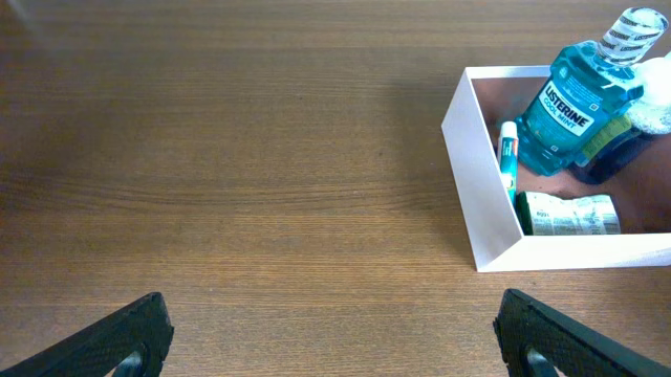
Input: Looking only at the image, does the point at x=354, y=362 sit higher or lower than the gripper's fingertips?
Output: lower
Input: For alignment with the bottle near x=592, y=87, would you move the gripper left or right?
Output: right
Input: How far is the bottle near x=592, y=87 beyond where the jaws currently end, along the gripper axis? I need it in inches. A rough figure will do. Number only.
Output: 9
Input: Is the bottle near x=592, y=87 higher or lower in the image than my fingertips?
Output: higher
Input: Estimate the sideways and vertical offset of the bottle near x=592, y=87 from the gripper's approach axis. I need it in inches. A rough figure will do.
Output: right: 9; up: 1
